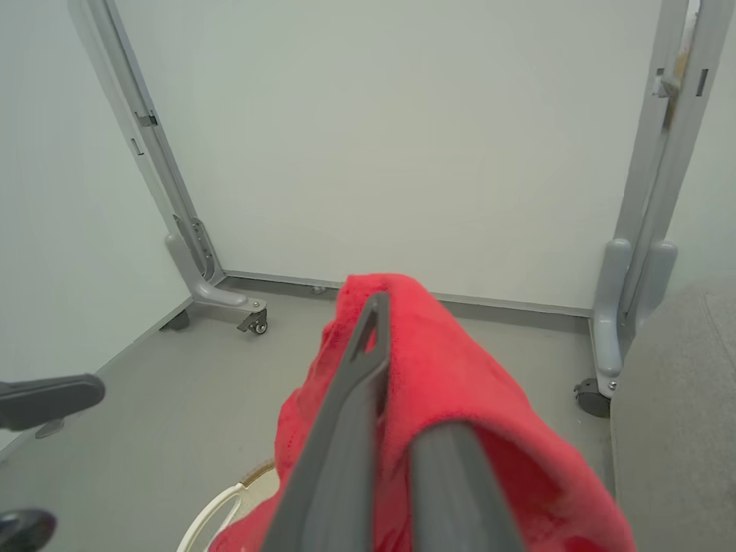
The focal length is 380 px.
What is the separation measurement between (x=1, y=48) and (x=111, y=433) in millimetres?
723

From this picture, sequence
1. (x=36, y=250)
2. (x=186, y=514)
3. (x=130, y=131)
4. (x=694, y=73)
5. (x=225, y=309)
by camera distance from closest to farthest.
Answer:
(x=694, y=73), (x=186, y=514), (x=36, y=250), (x=130, y=131), (x=225, y=309)

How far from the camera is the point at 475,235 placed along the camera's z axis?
764 mm

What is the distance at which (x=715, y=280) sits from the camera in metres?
0.377

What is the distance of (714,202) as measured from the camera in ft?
1.871

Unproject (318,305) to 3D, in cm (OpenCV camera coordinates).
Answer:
(-13.7, 8.3, 105.4)

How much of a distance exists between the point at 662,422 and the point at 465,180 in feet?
1.682

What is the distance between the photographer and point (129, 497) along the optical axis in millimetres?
631

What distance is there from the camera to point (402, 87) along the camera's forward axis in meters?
0.678

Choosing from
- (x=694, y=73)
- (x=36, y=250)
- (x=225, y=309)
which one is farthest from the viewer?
(x=225, y=309)

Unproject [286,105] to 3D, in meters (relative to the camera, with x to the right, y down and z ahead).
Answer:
(-0.163, -0.343, 0.783)

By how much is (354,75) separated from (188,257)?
23.92 inches

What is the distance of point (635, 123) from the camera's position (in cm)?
56.7

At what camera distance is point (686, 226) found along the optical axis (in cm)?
60.3

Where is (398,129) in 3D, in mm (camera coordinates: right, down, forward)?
(58, -273, 719)

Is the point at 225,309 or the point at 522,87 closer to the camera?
the point at 522,87

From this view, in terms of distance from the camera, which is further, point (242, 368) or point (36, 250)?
point (242, 368)

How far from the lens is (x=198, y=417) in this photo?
769mm

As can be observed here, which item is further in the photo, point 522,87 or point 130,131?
point 130,131

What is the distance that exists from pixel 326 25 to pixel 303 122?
6.92 inches

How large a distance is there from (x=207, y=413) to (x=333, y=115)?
0.662m

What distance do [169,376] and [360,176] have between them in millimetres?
651

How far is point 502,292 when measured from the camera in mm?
804
